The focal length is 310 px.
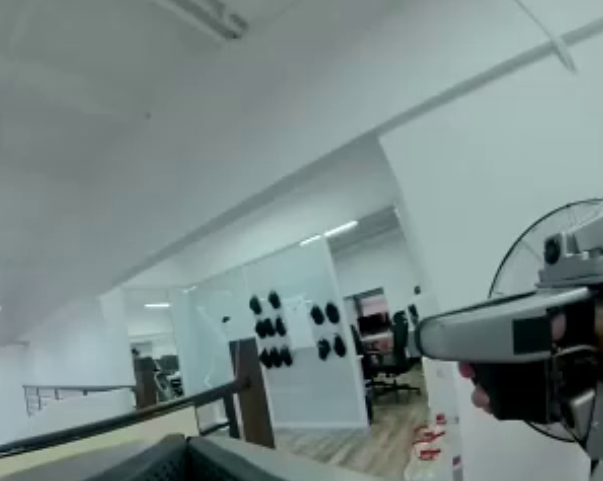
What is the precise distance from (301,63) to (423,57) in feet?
2.441

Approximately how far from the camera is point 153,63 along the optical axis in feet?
7.576

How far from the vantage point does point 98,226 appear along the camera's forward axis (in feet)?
9.725

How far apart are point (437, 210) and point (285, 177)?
2.897 ft

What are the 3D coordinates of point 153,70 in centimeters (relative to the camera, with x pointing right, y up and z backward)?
(-117.9, 157.1, -236.7)

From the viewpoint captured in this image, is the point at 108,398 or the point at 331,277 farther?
the point at 331,277

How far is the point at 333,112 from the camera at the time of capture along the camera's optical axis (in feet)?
6.053

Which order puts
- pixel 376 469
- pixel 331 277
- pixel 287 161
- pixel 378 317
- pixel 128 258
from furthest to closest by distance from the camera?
1. pixel 378 317
2. pixel 331 277
3. pixel 128 258
4. pixel 376 469
5. pixel 287 161

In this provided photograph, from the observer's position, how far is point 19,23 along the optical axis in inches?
53.63

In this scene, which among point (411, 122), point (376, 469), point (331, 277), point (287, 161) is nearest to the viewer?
point (411, 122)

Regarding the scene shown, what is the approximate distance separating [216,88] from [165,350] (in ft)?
13.691

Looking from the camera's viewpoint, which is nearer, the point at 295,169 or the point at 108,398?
the point at 295,169

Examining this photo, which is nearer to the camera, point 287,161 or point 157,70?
point 287,161

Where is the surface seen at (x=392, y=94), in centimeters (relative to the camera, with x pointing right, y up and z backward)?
(51.9, 77.7, -169.3)

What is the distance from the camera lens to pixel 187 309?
487.7 centimetres

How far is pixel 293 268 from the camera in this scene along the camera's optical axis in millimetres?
4178

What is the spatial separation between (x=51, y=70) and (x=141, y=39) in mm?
792

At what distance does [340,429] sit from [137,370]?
258.7 cm

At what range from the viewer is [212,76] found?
2.331 meters

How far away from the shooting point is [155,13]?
6.248ft

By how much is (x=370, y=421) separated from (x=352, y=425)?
248mm

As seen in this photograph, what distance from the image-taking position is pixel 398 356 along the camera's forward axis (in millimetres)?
4475

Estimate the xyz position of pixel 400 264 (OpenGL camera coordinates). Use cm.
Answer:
(217.8, -49.6, -703.7)
